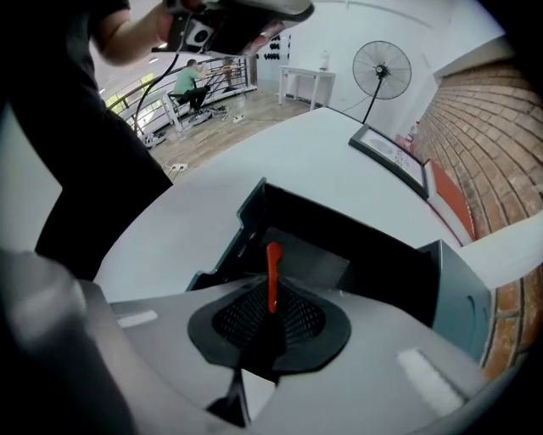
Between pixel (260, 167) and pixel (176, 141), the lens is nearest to pixel (260, 167).
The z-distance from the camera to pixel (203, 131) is 152.3 cm.
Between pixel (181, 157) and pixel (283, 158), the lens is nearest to pixel (283, 158).
